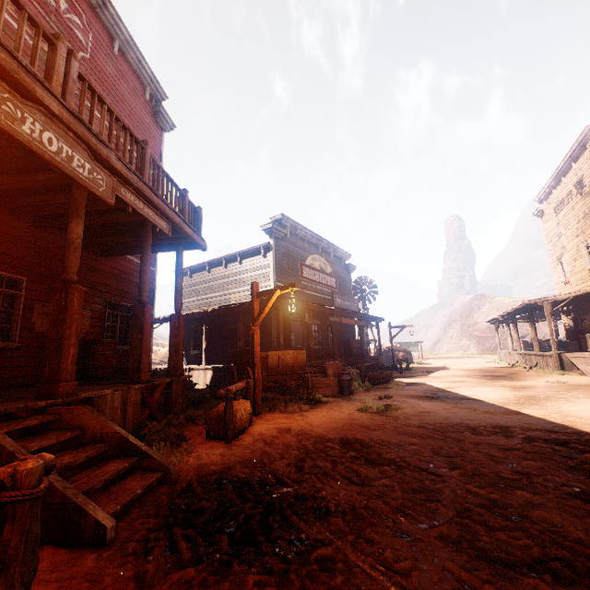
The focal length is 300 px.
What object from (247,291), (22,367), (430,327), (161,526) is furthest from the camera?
(430,327)

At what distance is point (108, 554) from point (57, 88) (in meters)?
5.40

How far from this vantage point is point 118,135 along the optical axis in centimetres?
534

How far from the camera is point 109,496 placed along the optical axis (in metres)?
2.94

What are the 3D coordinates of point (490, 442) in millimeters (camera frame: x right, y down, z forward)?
(3048, 2302, 4590)

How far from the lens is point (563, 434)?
4.87 metres

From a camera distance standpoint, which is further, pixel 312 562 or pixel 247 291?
pixel 247 291

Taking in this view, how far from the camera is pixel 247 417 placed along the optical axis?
5.93 meters

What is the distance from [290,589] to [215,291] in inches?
649

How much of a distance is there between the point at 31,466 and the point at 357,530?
2.41 m

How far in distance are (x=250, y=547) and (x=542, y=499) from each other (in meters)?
2.82

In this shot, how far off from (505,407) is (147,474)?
7.87 metres

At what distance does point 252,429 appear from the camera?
6004 mm

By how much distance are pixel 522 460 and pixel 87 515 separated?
4.90 m

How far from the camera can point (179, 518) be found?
277 cm

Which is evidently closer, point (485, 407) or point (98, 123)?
point (485, 407)

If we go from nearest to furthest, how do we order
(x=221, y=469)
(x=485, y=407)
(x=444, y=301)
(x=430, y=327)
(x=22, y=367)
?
(x=221, y=469), (x=22, y=367), (x=485, y=407), (x=430, y=327), (x=444, y=301)

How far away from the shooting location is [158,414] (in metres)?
6.57

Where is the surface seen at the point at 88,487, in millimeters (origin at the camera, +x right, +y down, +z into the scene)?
(-1965, 1825, 2801)

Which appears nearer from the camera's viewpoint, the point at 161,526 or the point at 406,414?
the point at 161,526

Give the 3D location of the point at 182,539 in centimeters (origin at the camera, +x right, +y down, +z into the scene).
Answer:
(-93, 203, 244)

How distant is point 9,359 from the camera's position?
245 inches

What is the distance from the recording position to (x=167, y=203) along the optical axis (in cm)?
657
